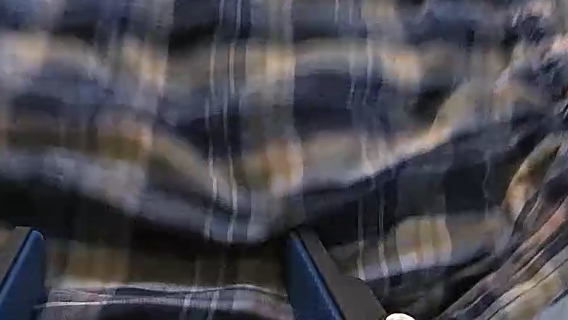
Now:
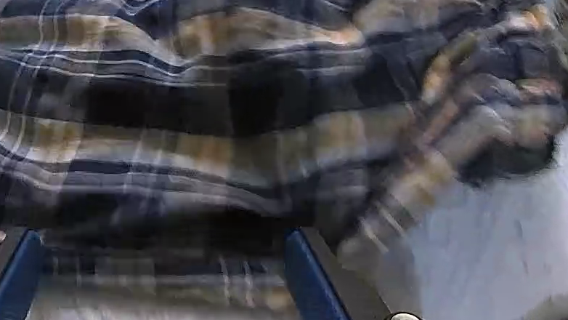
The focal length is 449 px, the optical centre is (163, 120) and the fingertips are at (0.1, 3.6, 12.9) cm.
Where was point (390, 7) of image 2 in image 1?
[464, 105]
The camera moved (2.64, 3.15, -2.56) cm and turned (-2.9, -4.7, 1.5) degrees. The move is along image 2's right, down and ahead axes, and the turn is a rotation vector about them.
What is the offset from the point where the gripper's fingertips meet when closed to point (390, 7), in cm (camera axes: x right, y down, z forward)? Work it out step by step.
Same point in image 1: (464, 105)
Lens distortion: too large to triangulate
Depth ~ 14.0 cm
Right of the camera ~ 8.0 cm
Down from the camera ~ -4.0 cm
Offset = (right, down, depth) - fingertips = (8.0, -4.0, 14.0) - (0.1, 3.6, 12.9) = (7.9, -7.6, 1.1) cm
Would the fingertips close on that exact spot? no
